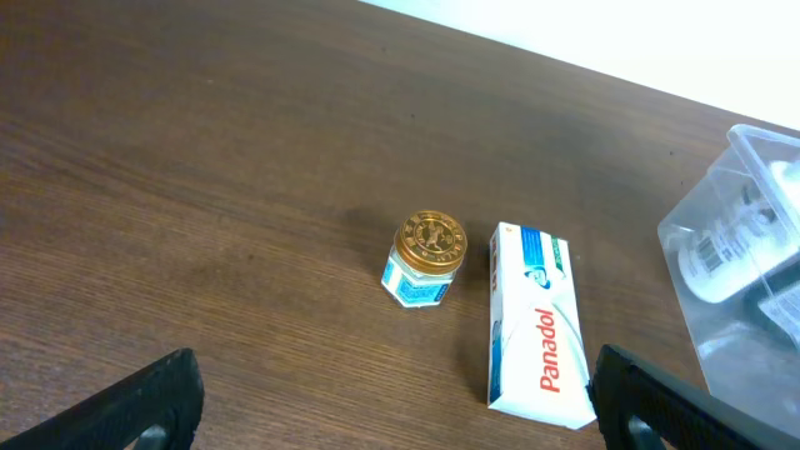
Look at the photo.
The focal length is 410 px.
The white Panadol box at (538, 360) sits 5.8 inches from the gripper's fingertips.
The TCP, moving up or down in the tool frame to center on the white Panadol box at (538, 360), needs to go 3.5 inches down.
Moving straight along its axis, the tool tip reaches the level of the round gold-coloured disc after 5.1 inches.
